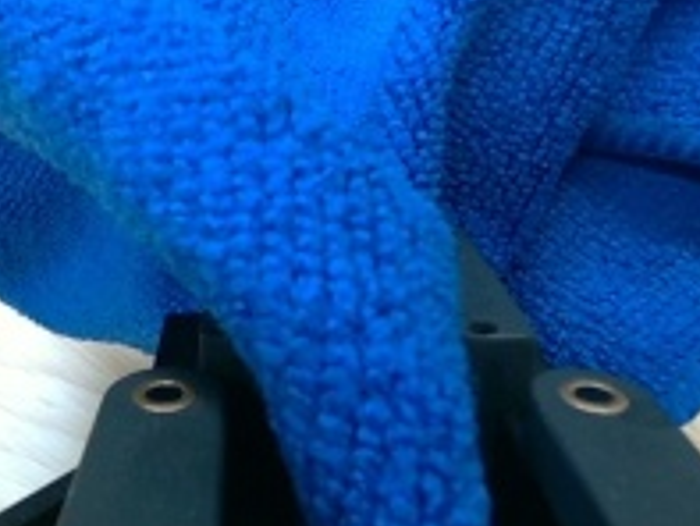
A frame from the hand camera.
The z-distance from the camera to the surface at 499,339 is 7.7 centimetres.
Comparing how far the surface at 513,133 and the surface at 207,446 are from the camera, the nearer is the surface at 207,446.
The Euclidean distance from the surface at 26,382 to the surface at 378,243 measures 16.8 centimetres.
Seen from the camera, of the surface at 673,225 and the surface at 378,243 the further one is the surface at 673,225.
